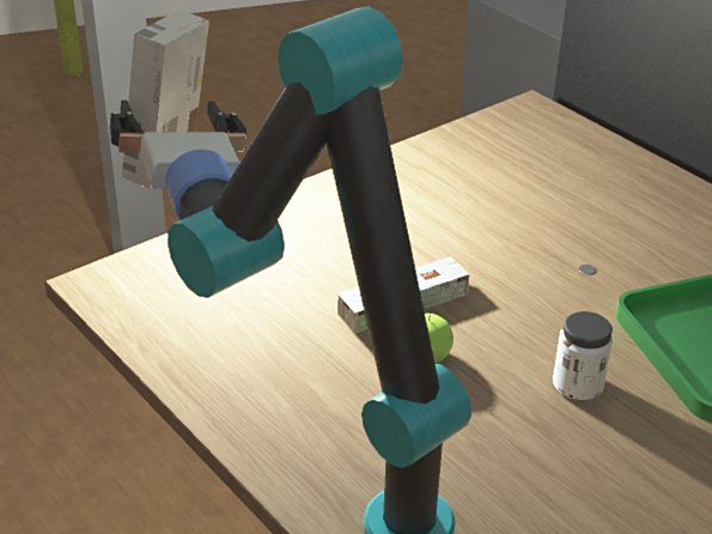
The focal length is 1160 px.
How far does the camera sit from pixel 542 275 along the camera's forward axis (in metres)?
1.677

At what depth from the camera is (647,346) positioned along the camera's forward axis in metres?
1.525

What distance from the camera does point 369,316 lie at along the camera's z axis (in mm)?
1109

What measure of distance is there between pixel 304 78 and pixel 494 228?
81.2 cm

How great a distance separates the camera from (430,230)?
176.7 centimetres

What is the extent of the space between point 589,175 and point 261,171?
3.233 feet

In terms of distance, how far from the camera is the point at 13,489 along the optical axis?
256.6cm

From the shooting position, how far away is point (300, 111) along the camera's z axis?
40.26 inches

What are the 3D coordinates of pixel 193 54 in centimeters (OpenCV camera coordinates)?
(-18.0, -23.5, 128.4)

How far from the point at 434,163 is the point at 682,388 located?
0.639 metres

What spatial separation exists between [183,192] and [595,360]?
1.889 feet

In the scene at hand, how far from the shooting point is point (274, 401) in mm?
1453

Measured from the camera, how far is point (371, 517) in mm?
1256

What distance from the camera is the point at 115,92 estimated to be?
9.481ft

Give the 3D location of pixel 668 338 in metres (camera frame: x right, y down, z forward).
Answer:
(0.425, 0.097, 1.562)

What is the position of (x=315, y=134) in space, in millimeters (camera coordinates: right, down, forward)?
(-36, -118, 1032)
